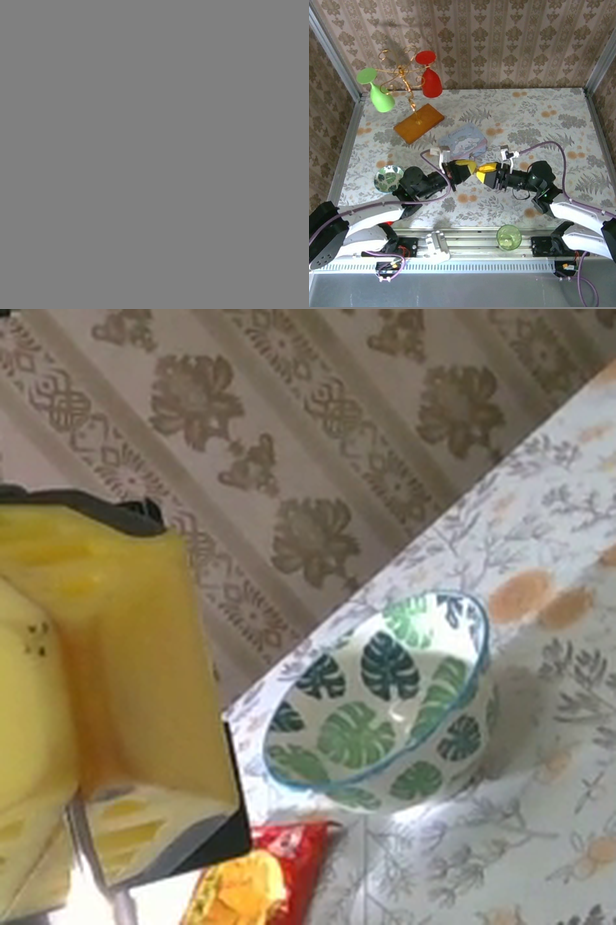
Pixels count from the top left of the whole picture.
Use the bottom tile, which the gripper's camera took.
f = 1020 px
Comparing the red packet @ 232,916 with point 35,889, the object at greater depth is the red packet @ 232,916.
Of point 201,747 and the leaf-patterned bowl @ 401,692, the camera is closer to point 201,747.
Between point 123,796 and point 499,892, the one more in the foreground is point 123,796.
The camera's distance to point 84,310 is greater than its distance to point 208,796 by 22.5 inches.
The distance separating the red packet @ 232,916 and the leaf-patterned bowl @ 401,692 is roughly 5.5 inches.
